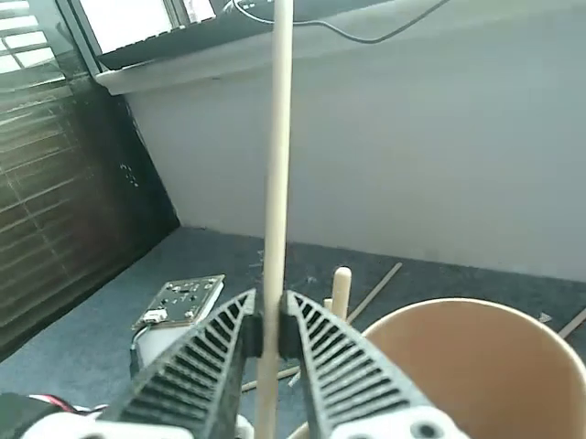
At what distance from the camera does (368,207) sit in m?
0.541

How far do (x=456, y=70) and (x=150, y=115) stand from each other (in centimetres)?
51.5

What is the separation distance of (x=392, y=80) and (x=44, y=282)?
59.9 cm

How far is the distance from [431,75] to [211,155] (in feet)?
1.257

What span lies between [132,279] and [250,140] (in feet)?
1.085

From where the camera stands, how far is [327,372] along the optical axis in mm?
91

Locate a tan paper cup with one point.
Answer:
[476, 366]

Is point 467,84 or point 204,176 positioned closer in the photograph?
point 467,84

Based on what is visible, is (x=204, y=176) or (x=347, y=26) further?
(x=204, y=176)

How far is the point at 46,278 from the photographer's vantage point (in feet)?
2.172

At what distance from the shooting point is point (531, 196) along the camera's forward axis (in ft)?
1.351

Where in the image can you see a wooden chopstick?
(277, 136)

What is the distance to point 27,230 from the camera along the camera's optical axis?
0.636m

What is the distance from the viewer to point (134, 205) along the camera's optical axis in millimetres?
759

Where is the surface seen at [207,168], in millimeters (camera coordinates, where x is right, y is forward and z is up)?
(-141, 705, 81)

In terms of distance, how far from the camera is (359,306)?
19.01 inches

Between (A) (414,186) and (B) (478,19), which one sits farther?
(A) (414,186)

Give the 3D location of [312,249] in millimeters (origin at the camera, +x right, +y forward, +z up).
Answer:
(34, 625, -50)

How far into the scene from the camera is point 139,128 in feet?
2.489
